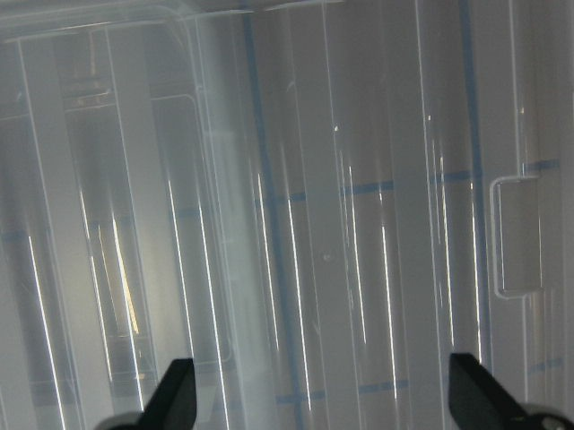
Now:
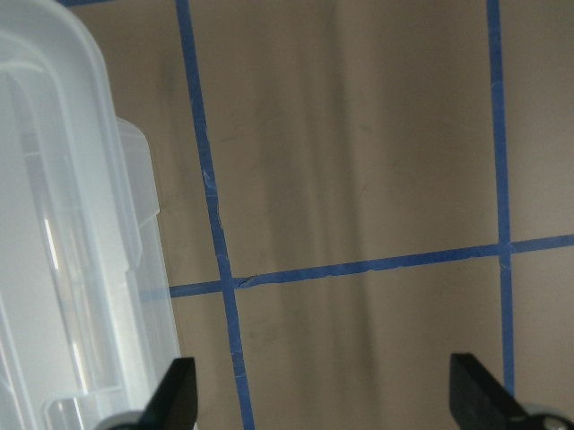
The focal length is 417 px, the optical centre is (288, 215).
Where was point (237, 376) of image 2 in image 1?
[276, 274]
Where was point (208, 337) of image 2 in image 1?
[255, 242]
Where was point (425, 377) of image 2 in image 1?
[420, 276]
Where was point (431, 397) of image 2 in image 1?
[426, 292]
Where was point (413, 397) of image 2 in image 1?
[412, 292]
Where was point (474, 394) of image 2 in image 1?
on the gripper
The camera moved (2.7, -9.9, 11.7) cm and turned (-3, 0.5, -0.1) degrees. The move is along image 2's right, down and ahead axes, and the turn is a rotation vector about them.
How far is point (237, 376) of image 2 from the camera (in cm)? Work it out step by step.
Same point in image 1: (276, 274)
Lens distortion: small
With the camera's turn undone = (276, 274) rotated by (3, -0.5, 0.1) degrees = (272, 252)
Shift in y = 252 - 376 = -124 px
Pixels from centre = 252 - 215 = 37 px
Depth = (focal length · move down - pixels from centre · move ahead) / shift = (417 · (-9.9) - 37 · 11.7) / (-124) = (-4128.3 - 432.9) / (-124) = -4561.2 / (-124) = 36.8 cm
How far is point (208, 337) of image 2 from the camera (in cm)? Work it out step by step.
Same point in image 1: (255, 242)
Lens distortion: small
With the camera's turn undone = (255, 242) rotated by (3, -0.5, 0.1) degrees = (251, 220)
Shift in y = 220 - 337 = -117 px
Pixels from centre = 220 - 215 = 5 px
Depth = (focal length · move down - pixels from centre · move ahead) / shift = (417 · (-9.9) - 5 · 11.7) / (-117) = (-4128.3 - 58.5) / (-117) = -4186.8 / (-117) = 35.8 cm
